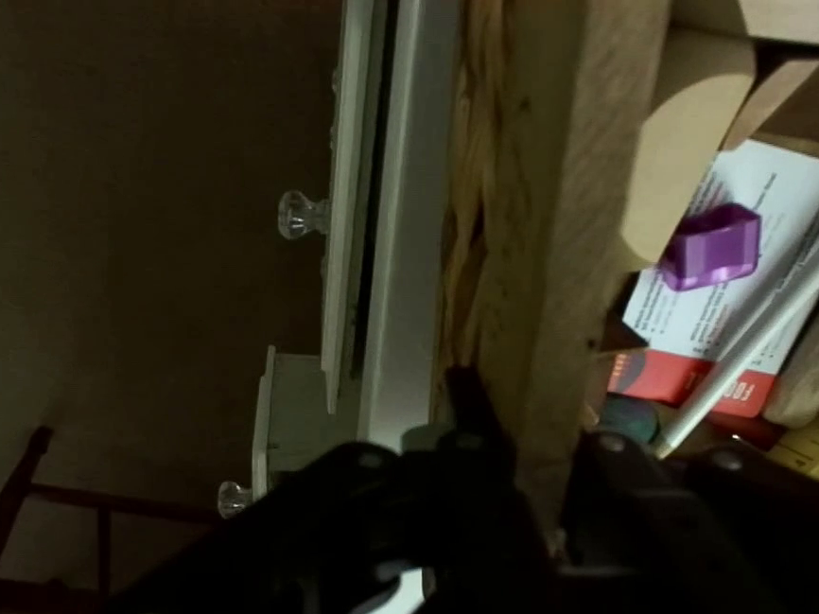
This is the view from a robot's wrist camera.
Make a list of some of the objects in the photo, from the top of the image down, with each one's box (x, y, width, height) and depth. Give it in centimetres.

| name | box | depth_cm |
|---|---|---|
| brown wooden piece | [621, 27, 135, 245] | 17.9 |
| purple plastic object | [659, 203, 102, 88] | 21.1 |

